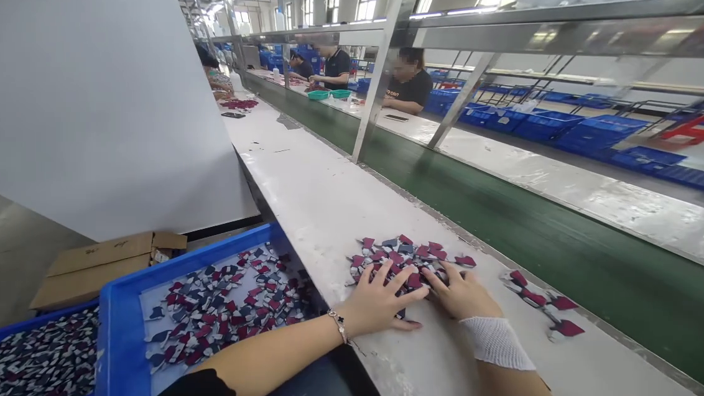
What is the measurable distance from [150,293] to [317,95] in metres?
1.905

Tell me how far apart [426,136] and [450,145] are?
0.448 feet

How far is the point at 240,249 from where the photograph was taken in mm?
616

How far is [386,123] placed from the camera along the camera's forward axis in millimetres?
1267

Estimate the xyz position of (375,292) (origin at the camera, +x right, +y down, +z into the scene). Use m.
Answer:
(0.039, 0.225, 0.360)

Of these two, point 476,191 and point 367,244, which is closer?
point 367,244

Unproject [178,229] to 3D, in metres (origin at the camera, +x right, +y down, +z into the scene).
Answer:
(-1.036, 0.254, 0.975)

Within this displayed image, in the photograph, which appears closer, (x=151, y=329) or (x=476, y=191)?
(x=151, y=329)

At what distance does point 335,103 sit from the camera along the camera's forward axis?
1.599m

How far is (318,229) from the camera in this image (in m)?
0.515

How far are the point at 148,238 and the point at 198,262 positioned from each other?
73.4 cm

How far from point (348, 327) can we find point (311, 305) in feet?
0.943

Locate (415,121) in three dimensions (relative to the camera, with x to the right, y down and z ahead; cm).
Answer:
(39.0, -66.4, 140.4)

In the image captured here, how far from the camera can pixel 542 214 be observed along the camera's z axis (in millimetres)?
762

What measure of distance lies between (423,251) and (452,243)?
106 mm

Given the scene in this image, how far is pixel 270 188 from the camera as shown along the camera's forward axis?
24.80 inches

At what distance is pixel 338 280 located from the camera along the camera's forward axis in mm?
412

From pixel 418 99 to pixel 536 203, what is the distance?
1.546 metres

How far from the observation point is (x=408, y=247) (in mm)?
506

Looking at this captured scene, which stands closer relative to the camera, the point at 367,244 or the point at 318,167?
the point at 367,244

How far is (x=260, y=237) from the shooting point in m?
0.631
